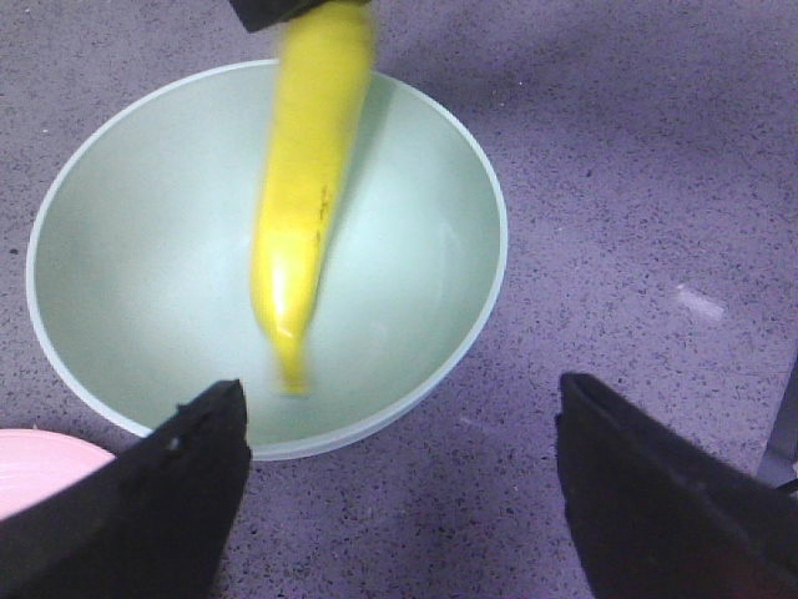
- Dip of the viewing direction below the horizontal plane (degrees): 61
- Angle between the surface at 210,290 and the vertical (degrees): 63
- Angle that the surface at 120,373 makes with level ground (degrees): 67
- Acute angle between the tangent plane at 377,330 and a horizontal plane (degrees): 11
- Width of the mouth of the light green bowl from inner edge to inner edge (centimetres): 18.5
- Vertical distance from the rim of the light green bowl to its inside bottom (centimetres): 8.4
